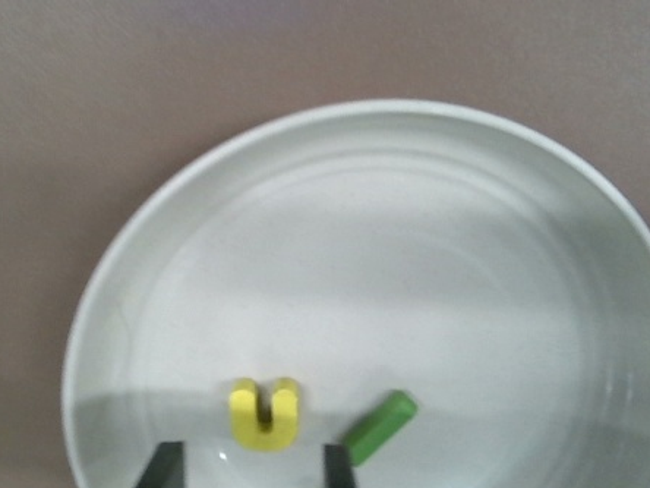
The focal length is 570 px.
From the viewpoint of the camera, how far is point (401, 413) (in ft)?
0.640

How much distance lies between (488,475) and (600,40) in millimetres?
154

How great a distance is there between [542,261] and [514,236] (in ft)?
0.043

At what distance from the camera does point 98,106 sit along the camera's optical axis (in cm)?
17.5

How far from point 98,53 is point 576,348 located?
184 mm

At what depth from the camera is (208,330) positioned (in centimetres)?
18.8

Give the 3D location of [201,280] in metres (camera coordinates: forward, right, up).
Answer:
(0.184, -0.041, -0.012)

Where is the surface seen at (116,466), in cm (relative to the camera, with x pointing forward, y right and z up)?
(18.5, -7.1, -7.6)

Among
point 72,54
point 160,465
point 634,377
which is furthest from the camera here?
point 634,377

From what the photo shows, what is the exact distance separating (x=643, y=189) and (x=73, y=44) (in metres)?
0.189

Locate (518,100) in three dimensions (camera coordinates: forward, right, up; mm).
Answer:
(186, 61, 45)

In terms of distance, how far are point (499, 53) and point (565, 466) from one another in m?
0.145

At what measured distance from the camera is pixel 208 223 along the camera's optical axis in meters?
0.176

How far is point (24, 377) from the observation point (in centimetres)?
19.2

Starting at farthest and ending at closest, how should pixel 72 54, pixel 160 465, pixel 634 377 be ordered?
pixel 634 377, pixel 72 54, pixel 160 465

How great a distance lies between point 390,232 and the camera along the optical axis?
0.186 meters

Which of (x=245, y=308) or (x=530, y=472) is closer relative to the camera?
(x=245, y=308)

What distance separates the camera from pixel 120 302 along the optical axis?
172 millimetres

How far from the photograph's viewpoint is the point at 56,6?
0.168 m

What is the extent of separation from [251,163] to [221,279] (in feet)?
0.138

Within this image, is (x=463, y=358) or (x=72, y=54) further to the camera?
(x=463, y=358)

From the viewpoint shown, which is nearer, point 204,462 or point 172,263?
point 172,263

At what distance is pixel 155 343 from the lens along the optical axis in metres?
0.185
